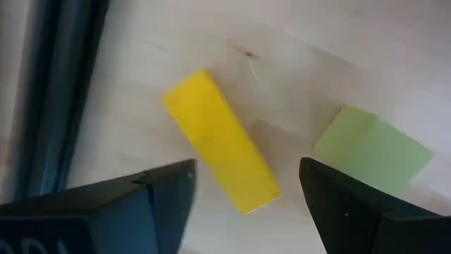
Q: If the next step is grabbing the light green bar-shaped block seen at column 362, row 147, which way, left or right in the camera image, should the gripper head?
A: Right
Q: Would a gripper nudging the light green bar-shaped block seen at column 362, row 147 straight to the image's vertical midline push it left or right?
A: Left
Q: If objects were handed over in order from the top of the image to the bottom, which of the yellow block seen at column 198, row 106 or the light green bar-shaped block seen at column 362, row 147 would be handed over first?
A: The yellow block
